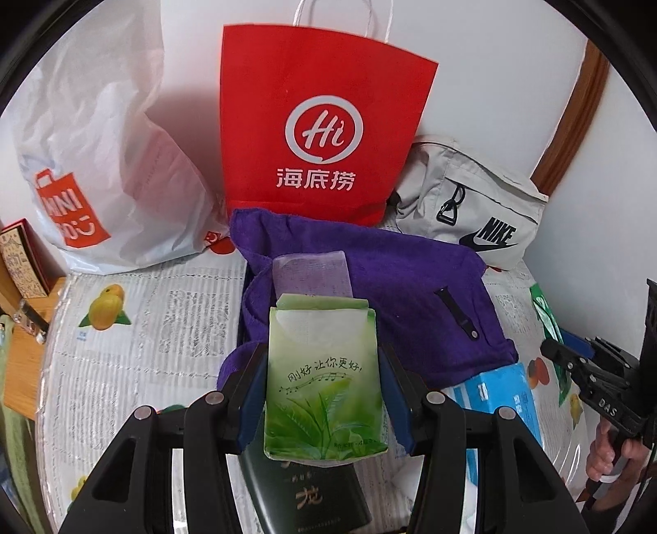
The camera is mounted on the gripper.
(1) what is distance of the sheer small pouch located at (x=312, y=273) to the camera
Solution: roughly 11.6 inches
(2) How much distance separates the camera from the light green tissue pack located at (x=322, y=382)?
Solution: roughly 4.0 inches
(3) Of the blue tissue pack located at (x=501, y=399) and the purple towel located at (x=403, y=284), is the latter farther from the camera? Write 1 for yes and 0 for no.
Solution: 1
(4) What is the distance between the camera and the point at (x=495, y=229)?
Solution: roughly 13.4 inches
(5) i need the depth for the red paper bag located at (x=320, y=127)
Solution: roughly 9.2 inches
(6) The point at (x=149, y=115) vs the point at (x=450, y=261), which is nearer the lens?
Solution: the point at (x=149, y=115)
